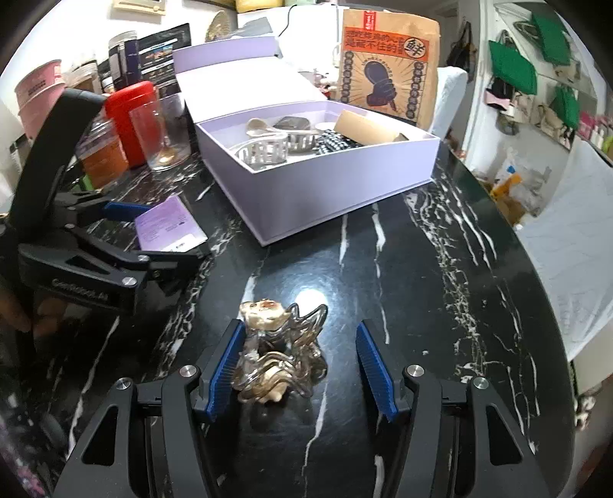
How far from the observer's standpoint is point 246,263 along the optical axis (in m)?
0.164

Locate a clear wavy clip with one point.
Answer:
(282, 349)

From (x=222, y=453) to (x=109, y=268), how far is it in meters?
0.106

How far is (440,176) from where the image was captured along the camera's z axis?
0.863 feet

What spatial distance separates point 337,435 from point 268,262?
11.8 cm

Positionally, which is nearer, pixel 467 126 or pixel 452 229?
pixel 452 229

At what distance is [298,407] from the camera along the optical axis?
100 millimetres

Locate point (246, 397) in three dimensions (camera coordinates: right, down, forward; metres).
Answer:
(-0.025, 0.062, 0.093)

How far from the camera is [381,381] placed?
0.072 meters

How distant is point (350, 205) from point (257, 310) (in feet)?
0.433

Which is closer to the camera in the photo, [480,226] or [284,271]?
[284,271]

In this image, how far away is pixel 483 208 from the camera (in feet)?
0.709

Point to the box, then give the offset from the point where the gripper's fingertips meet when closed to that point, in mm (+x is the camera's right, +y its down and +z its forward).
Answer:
(345,184), offset (33, -97, 48)

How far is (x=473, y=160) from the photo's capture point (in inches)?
58.61

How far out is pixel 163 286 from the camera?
0.146 meters

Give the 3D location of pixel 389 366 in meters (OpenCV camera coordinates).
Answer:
(0.031, 0.037, 0.074)

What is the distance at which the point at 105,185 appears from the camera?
0.864ft

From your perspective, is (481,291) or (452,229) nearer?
(481,291)

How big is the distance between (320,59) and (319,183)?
1.039m
